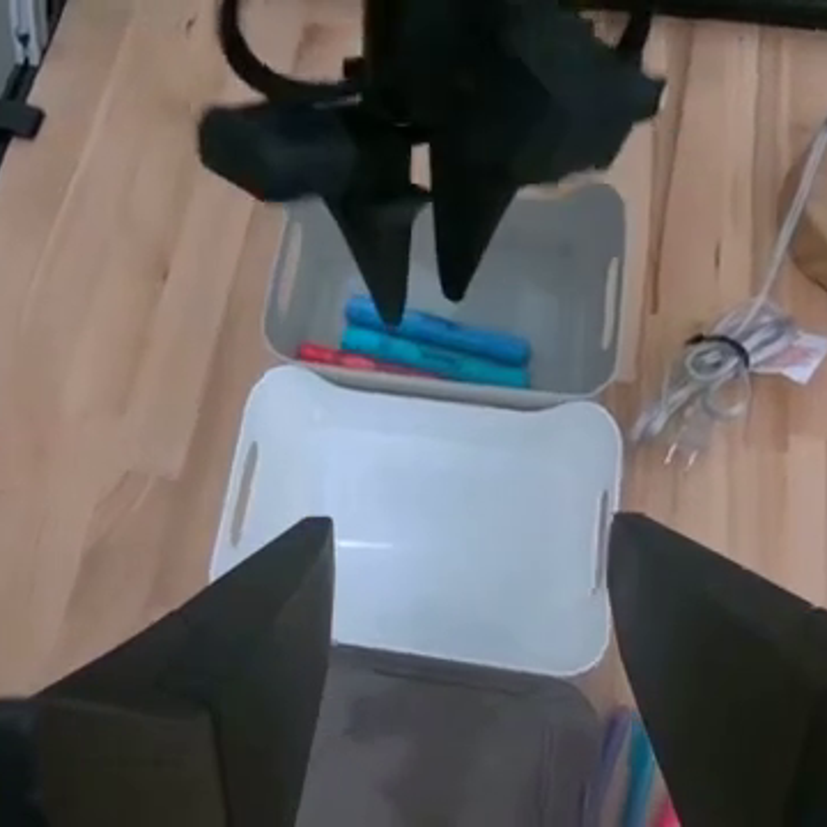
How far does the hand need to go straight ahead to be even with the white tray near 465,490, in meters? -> 0.311 meters
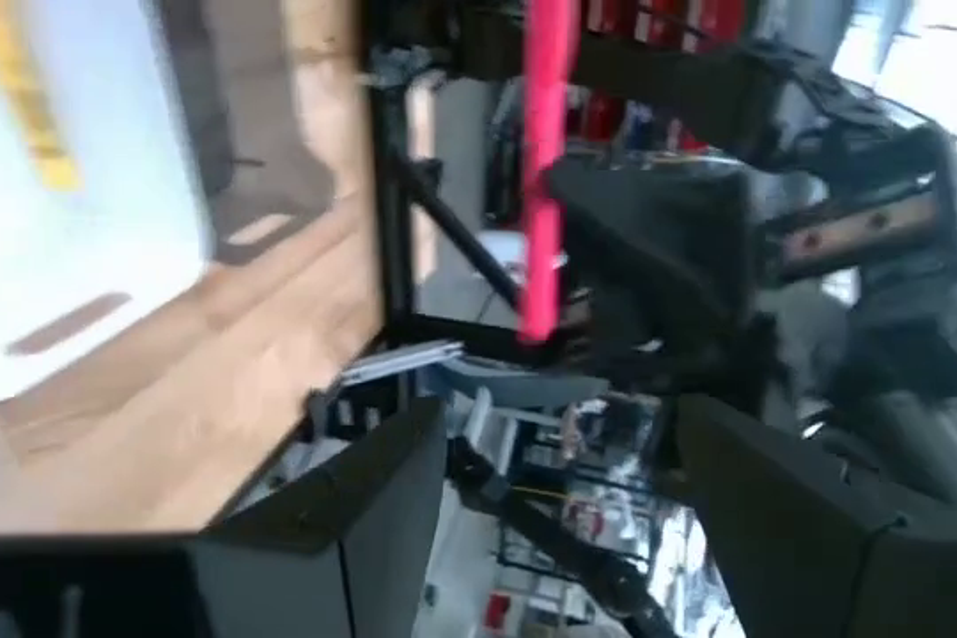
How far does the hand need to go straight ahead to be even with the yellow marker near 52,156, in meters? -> 0.207 meters
